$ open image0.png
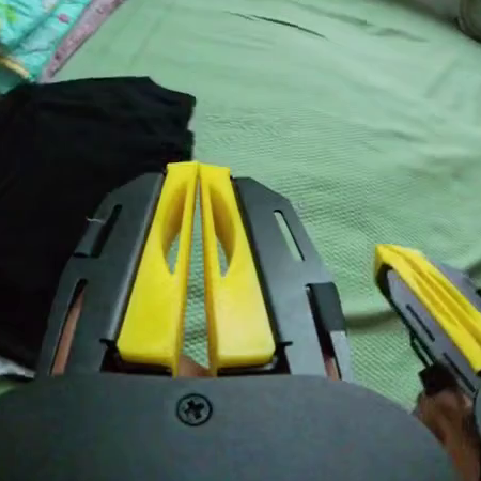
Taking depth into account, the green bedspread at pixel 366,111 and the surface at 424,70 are 0.396 m apart.
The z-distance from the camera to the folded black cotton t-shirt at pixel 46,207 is 0.288 m.
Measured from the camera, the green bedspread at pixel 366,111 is 0.533 m away.
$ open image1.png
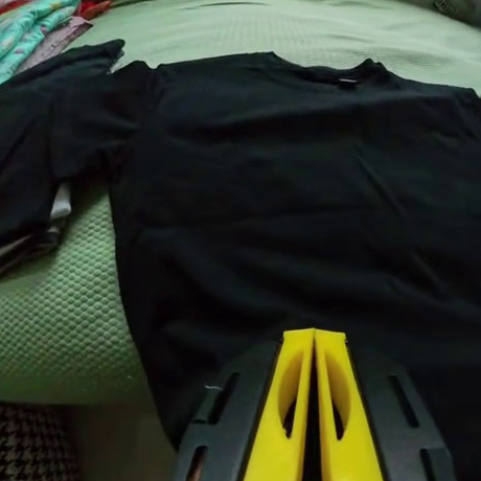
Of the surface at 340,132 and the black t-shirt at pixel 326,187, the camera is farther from the surface at 340,132.
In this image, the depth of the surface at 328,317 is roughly 0.216 m.
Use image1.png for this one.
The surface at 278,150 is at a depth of 0.314 m.
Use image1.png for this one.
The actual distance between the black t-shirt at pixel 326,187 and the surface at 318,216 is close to 0.037 m.
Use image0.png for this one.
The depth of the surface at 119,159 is 0.329 m.
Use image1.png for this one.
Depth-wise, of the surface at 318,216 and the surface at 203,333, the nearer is the surface at 203,333.
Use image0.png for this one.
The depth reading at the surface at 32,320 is 0.265 m.
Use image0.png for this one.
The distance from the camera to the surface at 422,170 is 0.496 m.
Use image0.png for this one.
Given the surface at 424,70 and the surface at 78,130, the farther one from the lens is the surface at 424,70.
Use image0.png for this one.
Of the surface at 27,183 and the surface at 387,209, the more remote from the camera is the surface at 387,209.
